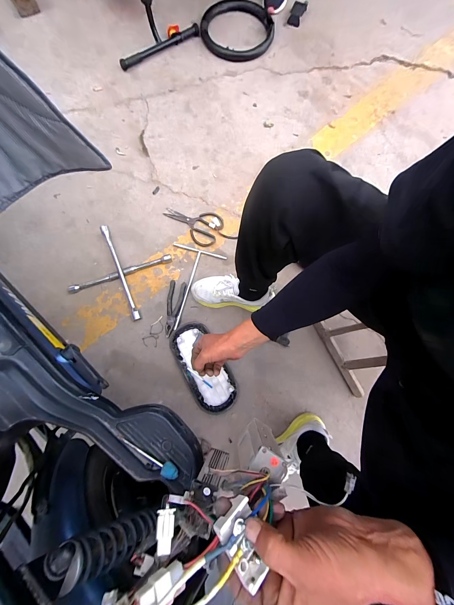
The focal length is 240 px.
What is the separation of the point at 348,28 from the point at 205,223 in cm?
113.4

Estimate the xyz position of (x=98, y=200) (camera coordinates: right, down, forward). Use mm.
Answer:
(-467, -370, 863)

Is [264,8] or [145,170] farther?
[264,8]

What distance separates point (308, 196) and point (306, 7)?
1.368 m

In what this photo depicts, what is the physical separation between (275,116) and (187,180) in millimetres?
458

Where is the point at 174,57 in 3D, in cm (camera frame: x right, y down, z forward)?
(-21.5, -101.1, 97.7)

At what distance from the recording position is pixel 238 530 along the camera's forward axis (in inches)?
8.11

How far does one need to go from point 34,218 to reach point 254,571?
1082 mm

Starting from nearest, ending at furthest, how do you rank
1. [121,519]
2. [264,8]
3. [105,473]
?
[121,519] → [105,473] → [264,8]

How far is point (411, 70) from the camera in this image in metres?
1.015

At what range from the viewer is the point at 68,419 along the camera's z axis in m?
0.396

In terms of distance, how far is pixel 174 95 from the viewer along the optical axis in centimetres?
96.3

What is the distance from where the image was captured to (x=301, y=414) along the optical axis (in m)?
0.711

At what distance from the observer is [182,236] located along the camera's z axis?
0.850 m

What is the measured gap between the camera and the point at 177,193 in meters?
0.886

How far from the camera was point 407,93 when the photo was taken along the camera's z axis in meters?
0.981

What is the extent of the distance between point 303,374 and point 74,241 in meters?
0.904

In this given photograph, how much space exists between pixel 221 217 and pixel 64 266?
22.69 inches

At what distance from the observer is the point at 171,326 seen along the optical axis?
0.771 m

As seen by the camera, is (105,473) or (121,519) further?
(105,473)

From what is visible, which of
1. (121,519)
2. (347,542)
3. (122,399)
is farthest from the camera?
(122,399)

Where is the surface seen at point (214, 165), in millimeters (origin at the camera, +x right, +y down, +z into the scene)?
(-50, -528, 913)
